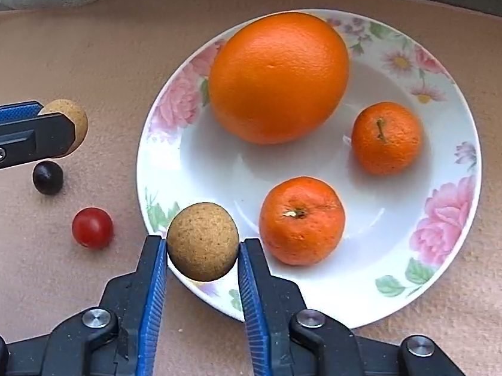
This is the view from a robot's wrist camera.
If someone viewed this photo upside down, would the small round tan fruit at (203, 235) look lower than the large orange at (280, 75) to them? No.
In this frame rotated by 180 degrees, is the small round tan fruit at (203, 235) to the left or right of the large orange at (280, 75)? Right.
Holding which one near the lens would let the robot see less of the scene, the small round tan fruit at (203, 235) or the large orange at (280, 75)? The large orange.
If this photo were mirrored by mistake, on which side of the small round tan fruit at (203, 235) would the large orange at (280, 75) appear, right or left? Left.
